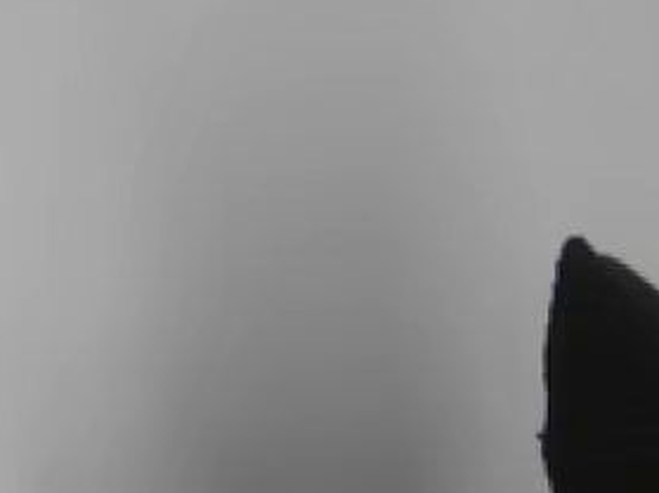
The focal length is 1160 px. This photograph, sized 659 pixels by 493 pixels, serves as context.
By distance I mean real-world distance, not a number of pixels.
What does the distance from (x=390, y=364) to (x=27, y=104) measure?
14.2cm

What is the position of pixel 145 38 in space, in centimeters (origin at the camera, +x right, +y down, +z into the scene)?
(-6.2, -6.9, 38.1)

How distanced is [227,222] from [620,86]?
13.8 centimetres

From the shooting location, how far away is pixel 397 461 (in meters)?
0.34

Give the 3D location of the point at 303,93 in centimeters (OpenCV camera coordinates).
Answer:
(-0.8, -5.0, 37.7)

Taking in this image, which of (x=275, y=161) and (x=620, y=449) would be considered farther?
(x=275, y=161)

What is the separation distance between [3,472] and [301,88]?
148mm

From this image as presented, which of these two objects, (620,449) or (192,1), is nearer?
(620,449)

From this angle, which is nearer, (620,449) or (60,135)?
(620,449)

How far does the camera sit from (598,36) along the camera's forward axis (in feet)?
1.29

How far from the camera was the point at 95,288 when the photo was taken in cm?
34.7

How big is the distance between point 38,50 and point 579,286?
11.53 inches

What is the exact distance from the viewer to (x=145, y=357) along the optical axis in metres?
0.34

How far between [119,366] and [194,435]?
1.16 inches

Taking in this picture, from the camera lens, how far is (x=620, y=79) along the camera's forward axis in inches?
15.26

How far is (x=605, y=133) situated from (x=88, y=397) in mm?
182

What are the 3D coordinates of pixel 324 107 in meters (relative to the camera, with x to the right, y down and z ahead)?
(-0.001, -0.045, 0.376)

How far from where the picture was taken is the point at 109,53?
0.38 metres

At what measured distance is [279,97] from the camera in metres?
0.38

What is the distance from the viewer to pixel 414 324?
1.148ft

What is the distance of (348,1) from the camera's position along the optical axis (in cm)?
39.3
